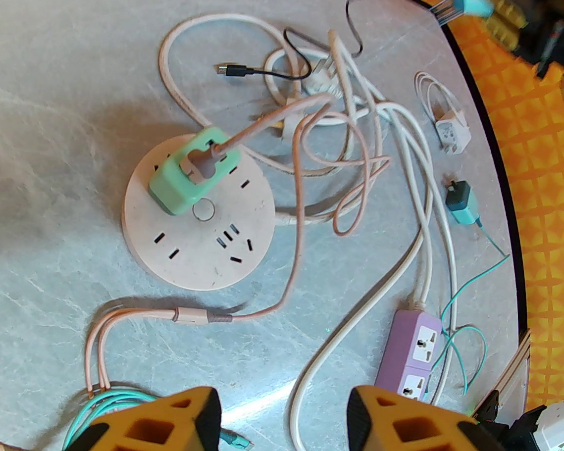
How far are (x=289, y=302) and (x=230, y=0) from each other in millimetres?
290

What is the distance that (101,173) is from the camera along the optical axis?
0.20 m

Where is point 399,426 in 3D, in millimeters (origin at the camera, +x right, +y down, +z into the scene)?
(30, 50, 67)

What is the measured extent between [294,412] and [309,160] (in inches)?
8.41

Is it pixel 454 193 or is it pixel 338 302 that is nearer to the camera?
pixel 338 302

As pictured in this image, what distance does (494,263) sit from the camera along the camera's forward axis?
451 mm

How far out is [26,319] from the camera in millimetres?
157

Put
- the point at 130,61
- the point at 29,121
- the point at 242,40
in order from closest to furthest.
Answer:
the point at 29,121 < the point at 130,61 < the point at 242,40

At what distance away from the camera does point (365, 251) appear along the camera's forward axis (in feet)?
1.00

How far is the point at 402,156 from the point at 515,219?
1.312 feet

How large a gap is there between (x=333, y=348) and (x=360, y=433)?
202 mm

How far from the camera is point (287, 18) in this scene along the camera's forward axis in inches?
11.84

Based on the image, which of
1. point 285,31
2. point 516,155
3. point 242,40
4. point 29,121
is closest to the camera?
point 29,121

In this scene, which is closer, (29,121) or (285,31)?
(29,121)

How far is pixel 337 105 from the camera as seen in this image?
313 millimetres

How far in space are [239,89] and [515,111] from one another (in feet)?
1.86

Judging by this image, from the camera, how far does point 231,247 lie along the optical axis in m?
0.21

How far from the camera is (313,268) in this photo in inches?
10.71

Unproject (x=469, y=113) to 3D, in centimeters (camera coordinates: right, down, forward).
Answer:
(32.7, -19.6, 48.2)

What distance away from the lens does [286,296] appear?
246 mm

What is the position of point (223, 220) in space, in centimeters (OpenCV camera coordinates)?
(-3.7, -0.3, 20.8)

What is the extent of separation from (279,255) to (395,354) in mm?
153

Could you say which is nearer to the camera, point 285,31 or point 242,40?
point 242,40
